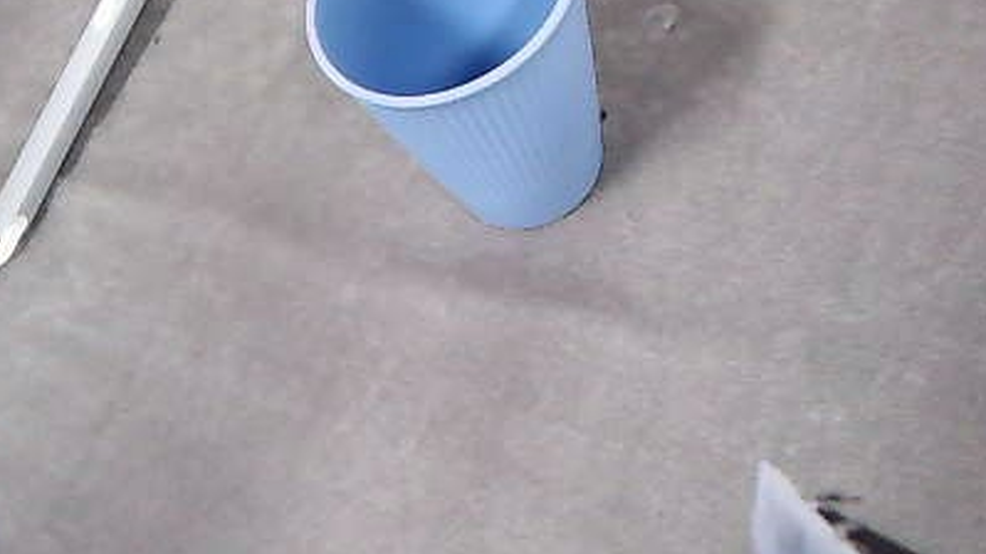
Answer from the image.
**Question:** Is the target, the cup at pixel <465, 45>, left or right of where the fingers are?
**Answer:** Right

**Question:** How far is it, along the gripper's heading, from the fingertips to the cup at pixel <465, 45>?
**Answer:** 29.1 centimeters

